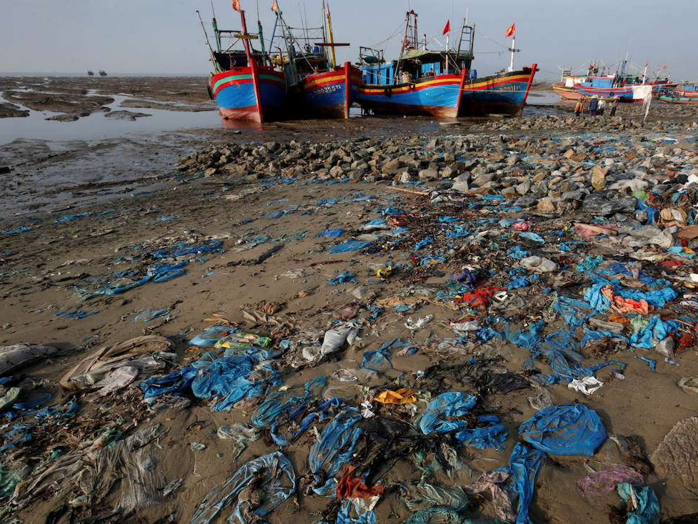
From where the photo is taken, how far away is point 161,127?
784 inches

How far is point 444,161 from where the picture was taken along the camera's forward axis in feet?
28.0

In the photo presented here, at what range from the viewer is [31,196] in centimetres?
838

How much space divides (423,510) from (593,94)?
3987 cm

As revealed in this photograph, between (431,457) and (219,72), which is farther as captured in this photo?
(219,72)

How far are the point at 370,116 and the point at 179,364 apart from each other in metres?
23.9

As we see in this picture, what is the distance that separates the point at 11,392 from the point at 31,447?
22.4 inches

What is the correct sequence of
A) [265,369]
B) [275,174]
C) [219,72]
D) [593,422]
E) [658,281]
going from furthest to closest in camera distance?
[219,72]
[275,174]
[658,281]
[265,369]
[593,422]

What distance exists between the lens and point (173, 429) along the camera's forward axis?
223cm

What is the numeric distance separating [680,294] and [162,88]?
6225 centimetres

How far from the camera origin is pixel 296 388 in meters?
2.51

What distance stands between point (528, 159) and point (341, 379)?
7.73 m

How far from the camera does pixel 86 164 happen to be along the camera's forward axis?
11.6 meters

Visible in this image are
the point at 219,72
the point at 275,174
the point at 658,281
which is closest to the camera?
the point at 658,281

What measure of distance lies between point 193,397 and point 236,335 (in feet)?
2.18

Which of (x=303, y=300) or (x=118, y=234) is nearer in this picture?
(x=303, y=300)

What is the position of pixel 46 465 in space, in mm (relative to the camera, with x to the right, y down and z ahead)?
(-1642, 1106, 2007)

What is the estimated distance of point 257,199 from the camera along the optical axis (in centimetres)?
722

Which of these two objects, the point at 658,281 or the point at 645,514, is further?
the point at 658,281

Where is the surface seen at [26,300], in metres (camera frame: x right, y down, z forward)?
(-3.47, 0.42, 3.98)

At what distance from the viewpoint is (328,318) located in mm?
3248

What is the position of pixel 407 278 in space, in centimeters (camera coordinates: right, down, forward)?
(59, 17, 377)

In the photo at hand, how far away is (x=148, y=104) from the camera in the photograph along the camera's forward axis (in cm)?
3269
